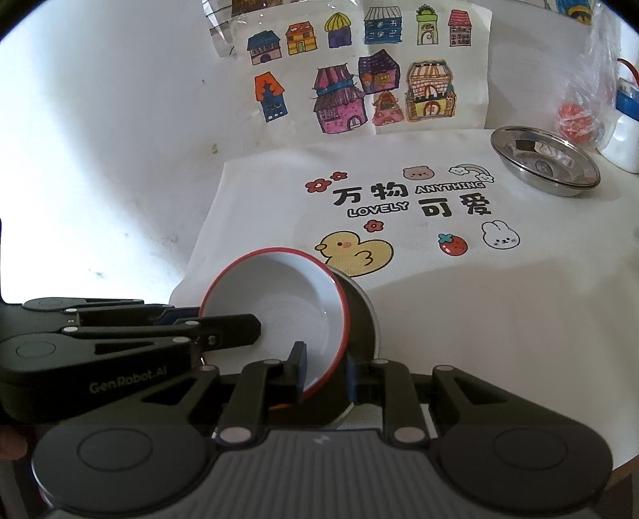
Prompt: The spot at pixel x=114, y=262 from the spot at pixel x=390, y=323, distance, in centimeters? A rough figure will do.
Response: 77 centimeters

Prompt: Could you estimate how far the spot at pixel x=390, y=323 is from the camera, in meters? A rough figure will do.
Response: 0.22 meters

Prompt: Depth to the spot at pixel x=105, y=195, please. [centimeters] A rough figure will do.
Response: 50 centimeters

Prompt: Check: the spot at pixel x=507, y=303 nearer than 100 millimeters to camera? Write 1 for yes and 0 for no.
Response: 0

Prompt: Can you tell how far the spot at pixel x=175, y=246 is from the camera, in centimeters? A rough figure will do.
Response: 63 centimeters

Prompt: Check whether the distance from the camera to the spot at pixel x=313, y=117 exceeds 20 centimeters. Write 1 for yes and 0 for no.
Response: 1

